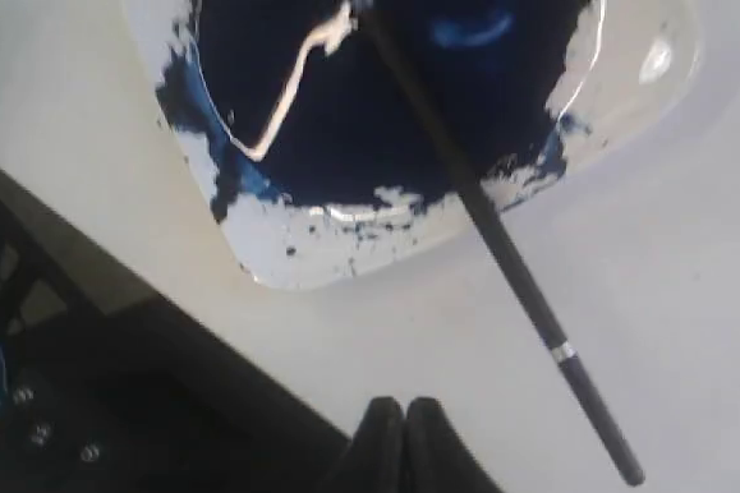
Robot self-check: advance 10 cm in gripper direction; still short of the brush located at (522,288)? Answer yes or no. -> yes
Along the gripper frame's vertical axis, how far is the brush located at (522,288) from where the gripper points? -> down 3.0 cm
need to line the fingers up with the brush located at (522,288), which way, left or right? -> right
